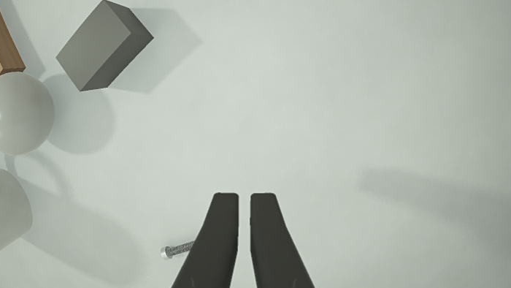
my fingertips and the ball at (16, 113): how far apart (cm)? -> 14.4
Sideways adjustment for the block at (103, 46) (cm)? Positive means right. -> -7.7
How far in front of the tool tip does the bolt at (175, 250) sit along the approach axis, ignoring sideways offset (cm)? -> 5.6
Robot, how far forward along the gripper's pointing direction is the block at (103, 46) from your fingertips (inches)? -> 2.2
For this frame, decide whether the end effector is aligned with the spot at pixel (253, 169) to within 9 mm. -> no
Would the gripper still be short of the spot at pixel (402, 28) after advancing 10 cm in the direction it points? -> no
